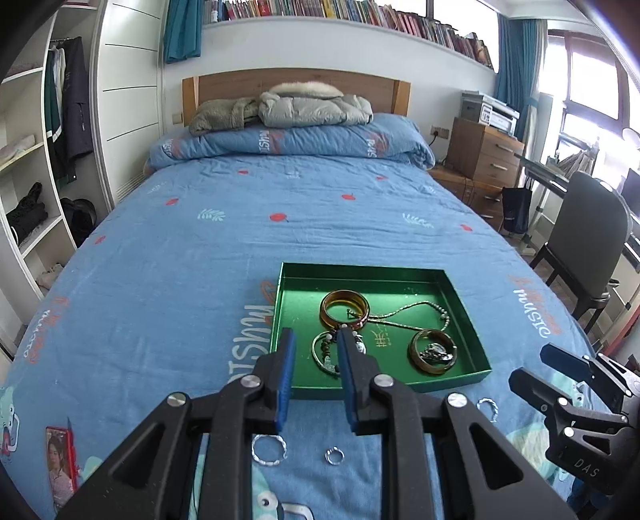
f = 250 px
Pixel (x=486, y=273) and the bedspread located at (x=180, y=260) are 68 centimeters apart.
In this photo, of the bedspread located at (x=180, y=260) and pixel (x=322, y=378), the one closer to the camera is pixel (x=322, y=378).
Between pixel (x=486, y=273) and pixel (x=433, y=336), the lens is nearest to pixel (x=433, y=336).
